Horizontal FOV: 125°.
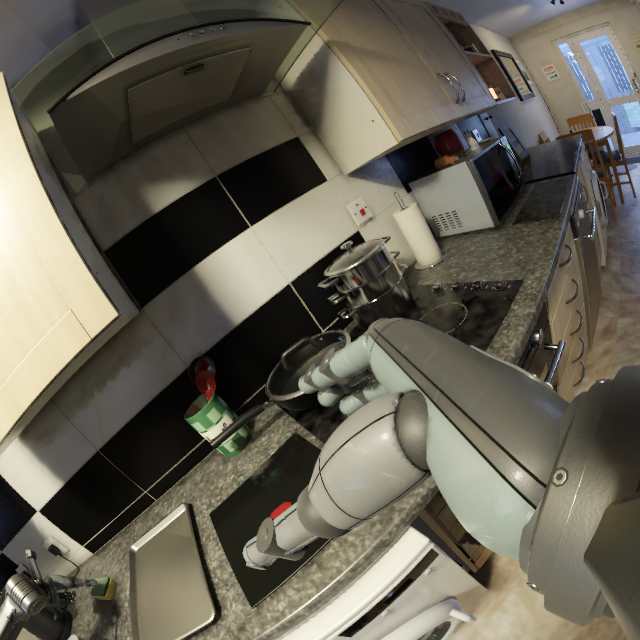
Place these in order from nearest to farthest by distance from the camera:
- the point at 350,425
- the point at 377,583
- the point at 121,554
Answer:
the point at 350,425
the point at 377,583
the point at 121,554

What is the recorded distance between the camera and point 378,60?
0.684 metres

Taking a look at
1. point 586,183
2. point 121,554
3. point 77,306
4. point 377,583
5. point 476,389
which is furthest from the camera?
point 586,183

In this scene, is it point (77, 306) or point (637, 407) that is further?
point (77, 306)

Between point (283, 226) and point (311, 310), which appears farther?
point (311, 310)

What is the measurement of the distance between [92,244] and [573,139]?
2.855 metres

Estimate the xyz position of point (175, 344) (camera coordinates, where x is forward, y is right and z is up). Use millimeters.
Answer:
(752, -404, -68)

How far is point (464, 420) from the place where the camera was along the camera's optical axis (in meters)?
0.064

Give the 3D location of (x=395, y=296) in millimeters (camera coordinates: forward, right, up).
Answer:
(815, 215, 67)

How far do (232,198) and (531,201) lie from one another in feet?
3.866

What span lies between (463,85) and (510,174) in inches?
18.53

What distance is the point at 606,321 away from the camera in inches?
45.88

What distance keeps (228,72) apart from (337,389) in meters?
0.830

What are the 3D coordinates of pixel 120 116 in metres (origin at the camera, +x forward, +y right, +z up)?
(0.457, -0.467, 0.476)

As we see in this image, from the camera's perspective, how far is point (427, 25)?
2.738ft

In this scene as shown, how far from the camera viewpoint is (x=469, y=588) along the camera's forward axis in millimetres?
489

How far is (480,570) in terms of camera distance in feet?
2.332

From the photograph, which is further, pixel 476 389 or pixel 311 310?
pixel 311 310

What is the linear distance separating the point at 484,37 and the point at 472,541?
4.296m

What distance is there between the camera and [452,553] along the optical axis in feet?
1.889

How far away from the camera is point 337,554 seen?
13.68 inches

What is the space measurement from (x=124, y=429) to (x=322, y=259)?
2.699 ft

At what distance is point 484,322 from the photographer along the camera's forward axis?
59.8 cm
